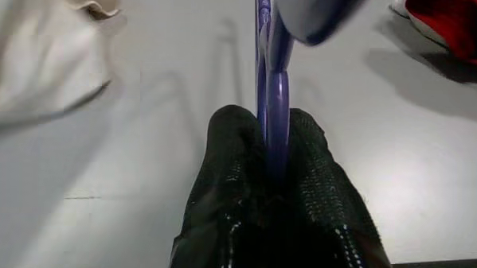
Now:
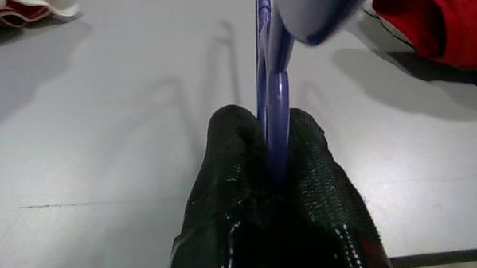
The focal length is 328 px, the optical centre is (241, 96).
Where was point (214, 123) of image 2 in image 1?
on the gripper
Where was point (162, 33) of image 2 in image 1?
[192, 30]
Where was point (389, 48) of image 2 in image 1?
[422, 49]
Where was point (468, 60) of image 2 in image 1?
out of view
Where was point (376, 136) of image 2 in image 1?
[411, 139]
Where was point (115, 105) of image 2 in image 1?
[149, 101]
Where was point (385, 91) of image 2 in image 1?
[419, 93]
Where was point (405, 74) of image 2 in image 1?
[439, 76]
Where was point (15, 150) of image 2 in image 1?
[56, 143]
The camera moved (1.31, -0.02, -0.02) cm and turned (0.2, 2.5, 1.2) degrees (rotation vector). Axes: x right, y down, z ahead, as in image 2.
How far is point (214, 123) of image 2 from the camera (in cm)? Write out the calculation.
Same point in image 1: it moves with the camera, so can't triangulate
Estimated depth ~ 7.8 cm
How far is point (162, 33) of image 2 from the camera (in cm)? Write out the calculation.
Same point in image 1: (192, 30)
Lens distortion: small
Corrected for the turn = (192, 30) rotated by (-0.2, -2.5, -1.2) degrees = (176, 32)
Disparity in x = 176 - 162 = 14 px
Pixels from centre = 176 - 241 = -65 px
Depth = (focal length * move right - pixels from centre * move ahead) / disparity = (328 * 1.31 - (-65) * (-0.02)) / 14 = (429.68 - 1.3) / 14 = 428.38 / 14 = 30.6 cm
